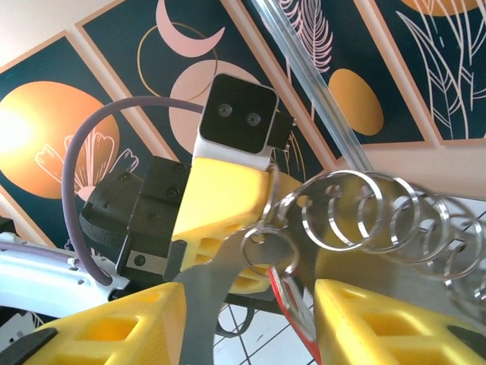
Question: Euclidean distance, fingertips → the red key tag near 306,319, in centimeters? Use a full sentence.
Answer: The Euclidean distance from the gripper fingertips to the red key tag near 306,319 is 1.8 centimeters.

